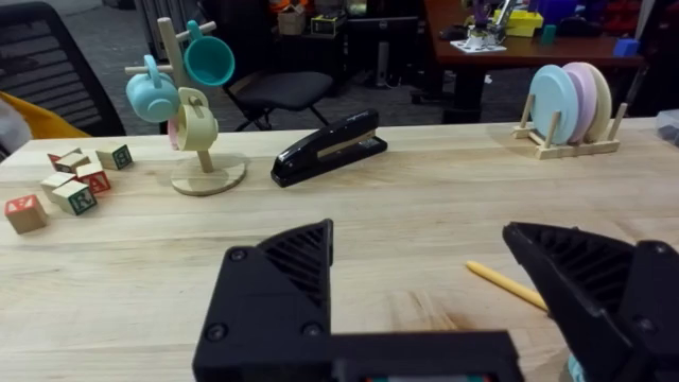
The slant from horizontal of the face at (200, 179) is 1°.
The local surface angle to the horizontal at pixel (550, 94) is 83°.
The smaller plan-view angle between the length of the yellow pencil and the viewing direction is 45°.
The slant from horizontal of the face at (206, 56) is 89°.
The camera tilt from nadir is 55°.
